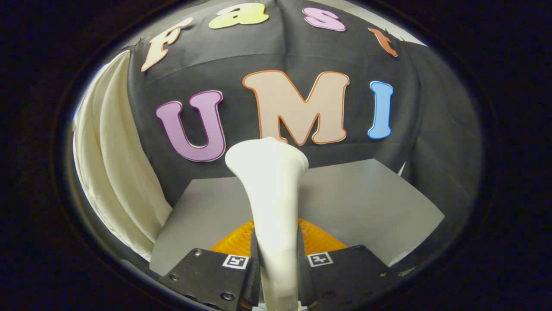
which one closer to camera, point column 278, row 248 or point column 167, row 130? point column 278, row 248
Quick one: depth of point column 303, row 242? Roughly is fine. 89 millimetres
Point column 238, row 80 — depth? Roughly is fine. 327 millimetres
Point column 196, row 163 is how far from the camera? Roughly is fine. 461 millimetres
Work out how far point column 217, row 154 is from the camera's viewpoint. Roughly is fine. 446 millimetres
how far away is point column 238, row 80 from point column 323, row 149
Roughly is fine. 380 millimetres
